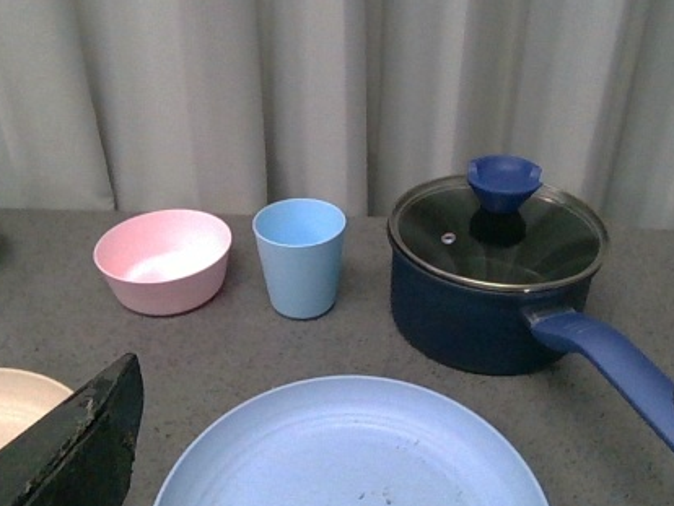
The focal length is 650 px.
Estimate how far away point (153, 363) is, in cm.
51.5
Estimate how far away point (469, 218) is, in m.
0.531
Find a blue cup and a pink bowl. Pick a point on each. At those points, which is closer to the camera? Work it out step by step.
Blue cup: pixel (293, 251), depth ~ 51.3 cm
Pink bowl: pixel (163, 259), depth ~ 62.5 cm
Depths: 51.3 < 62.5
Answer: blue cup
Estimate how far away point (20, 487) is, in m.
0.070
